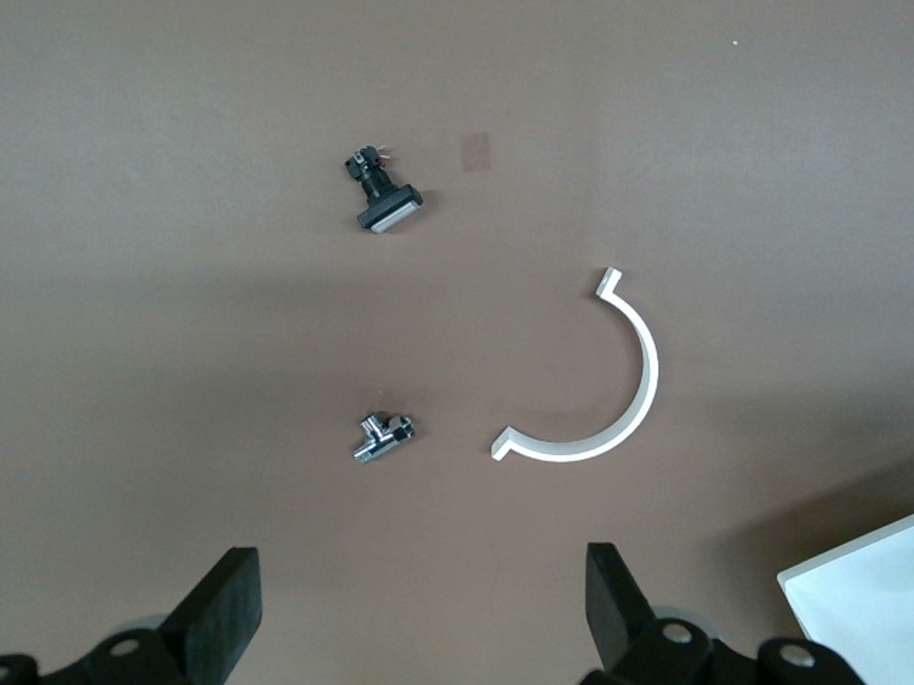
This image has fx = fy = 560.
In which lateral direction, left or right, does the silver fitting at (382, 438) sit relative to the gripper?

left

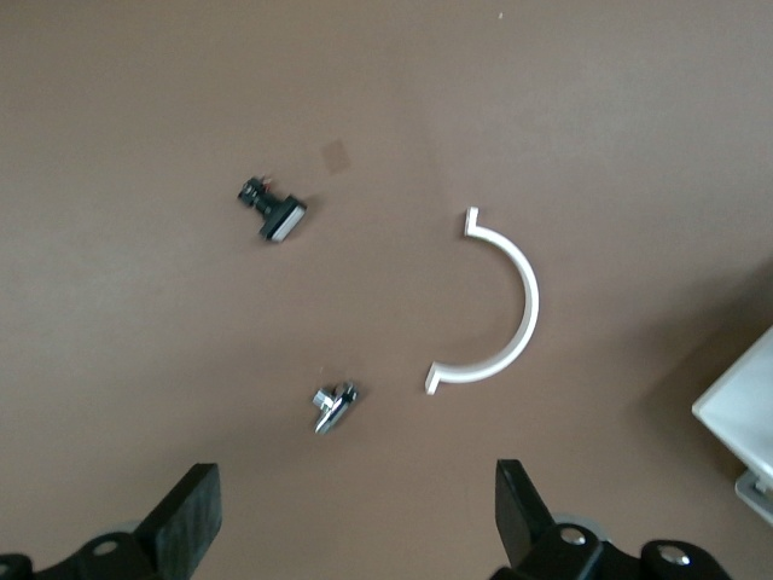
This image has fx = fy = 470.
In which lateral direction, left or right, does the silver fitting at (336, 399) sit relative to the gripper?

left

